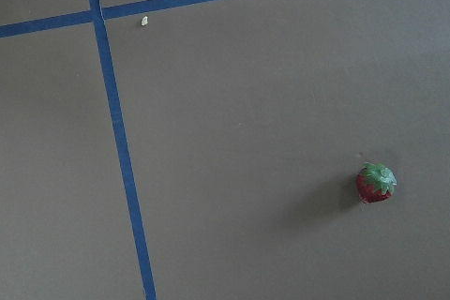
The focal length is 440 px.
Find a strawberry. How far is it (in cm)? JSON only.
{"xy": [376, 179], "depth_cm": 35.9}
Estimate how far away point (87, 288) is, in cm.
39.8
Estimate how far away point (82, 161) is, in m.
0.385
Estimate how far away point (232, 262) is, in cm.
39.5
